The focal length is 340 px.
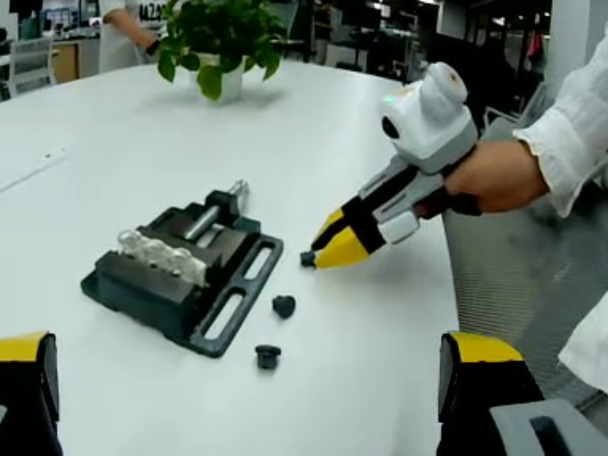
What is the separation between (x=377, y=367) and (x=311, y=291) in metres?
0.093

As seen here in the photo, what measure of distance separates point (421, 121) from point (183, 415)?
0.274 metres

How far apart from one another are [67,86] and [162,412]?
1.160m

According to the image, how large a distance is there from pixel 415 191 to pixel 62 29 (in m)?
6.724

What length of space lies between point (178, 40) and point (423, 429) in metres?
0.856

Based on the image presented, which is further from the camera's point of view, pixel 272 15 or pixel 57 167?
pixel 272 15

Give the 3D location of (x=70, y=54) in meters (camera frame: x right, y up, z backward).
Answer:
(-3.249, 2.454, -3.452)

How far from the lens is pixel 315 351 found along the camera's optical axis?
242 millimetres

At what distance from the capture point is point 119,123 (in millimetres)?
594

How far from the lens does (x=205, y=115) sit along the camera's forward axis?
27.23 inches

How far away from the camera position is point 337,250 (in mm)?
301

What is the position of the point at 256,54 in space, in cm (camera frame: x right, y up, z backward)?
(-10.4, 41.7, -72.9)

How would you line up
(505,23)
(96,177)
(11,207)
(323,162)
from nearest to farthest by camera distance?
(11,207), (96,177), (323,162), (505,23)

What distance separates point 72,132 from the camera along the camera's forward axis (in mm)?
523

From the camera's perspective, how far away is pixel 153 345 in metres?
0.216

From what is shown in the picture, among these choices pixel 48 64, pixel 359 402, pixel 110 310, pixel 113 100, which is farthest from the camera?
pixel 48 64

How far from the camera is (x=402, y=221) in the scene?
0.909 feet

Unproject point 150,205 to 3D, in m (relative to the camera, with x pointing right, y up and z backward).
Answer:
(-0.179, 0.024, -0.363)

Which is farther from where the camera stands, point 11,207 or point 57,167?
point 57,167

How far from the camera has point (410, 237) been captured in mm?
398

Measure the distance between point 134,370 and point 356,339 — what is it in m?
0.169

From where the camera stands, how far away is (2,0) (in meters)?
2.735

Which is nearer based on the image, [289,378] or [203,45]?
[289,378]
